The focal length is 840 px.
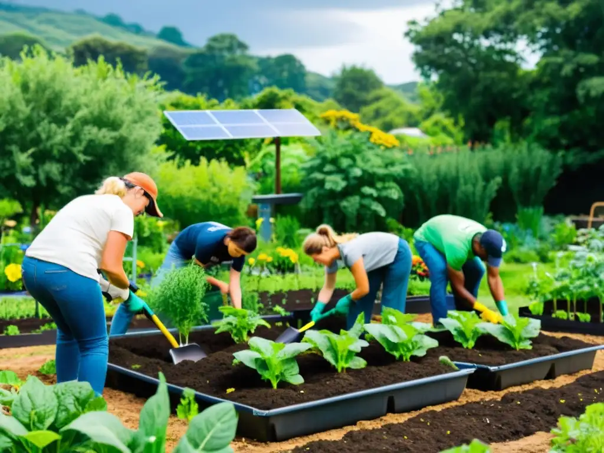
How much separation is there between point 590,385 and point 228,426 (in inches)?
130

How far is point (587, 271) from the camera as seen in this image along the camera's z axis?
313 inches

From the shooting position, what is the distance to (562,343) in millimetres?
6289

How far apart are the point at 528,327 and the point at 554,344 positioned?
0.32 m

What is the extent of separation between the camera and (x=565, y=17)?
1762 cm

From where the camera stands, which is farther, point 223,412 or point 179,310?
point 179,310

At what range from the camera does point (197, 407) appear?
15.4 ft

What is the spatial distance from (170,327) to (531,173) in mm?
8795

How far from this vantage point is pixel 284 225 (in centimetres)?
1157

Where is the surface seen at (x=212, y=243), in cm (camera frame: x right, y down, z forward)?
(-66, 12, 625)

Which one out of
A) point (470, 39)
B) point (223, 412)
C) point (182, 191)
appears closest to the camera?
point (223, 412)

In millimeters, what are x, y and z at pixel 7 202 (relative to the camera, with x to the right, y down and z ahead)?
(-4995, -405, 14250)

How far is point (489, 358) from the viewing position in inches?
227

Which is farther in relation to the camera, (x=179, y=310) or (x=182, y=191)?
(x=182, y=191)

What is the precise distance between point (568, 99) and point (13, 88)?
12.2 metres

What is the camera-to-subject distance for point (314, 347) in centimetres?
549

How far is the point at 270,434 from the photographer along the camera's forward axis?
450cm

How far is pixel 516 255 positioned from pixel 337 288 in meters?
4.57

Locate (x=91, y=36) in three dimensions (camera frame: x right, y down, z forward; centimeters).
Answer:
(-1654, -1492, 6594)

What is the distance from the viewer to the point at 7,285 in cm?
901

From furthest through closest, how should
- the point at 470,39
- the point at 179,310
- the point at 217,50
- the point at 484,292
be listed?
1. the point at 217,50
2. the point at 470,39
3. the point at 484,292
4. the point at 179,310

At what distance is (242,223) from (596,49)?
975 centimetres

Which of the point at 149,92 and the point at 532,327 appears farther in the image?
the point at 149,92
